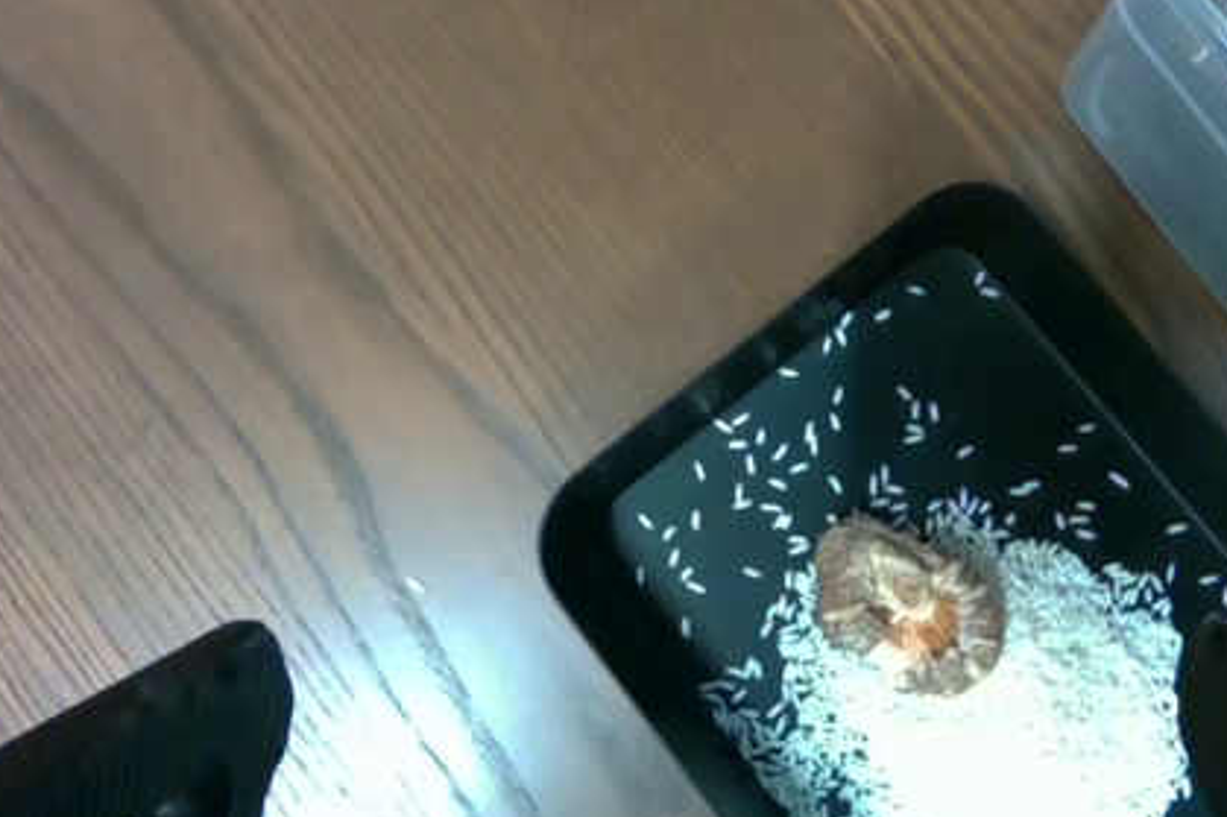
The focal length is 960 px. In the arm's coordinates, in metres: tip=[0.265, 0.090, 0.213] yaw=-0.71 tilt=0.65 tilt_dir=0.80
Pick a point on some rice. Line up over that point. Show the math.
Rice: pixel (1052, 680)
Going straight down, the gripper lands at: (700, 560)
Offset right in the image: about 0.116 m
Offset up in the image: about -0.036 m
Image right, in the arm's axes = (cos(yaw), sin(yaw)) = (cos(-0.71), sin(-0.71)) = (0.758, -0.652)
Image up, in the arm's axes = (-sin(yaw), cos(yaw)) = (0.652, 0.758)
Move = offset right * image right + offset up * image up = 0.116 * (0.758, -0.652) + (-0.036) * (0.652, 0.758) = (0.064, -0.103) m
Goal = tip + move = (0.265, 0.090) + (0.064, -0.103) = (0.329, -0.013) m
Length of the move = sqrt(0.064^2 + (-0.103)^2) = 0.121 m
Lined up to begin with (within 0.02 m)? 0.121 >= 0.02, so no
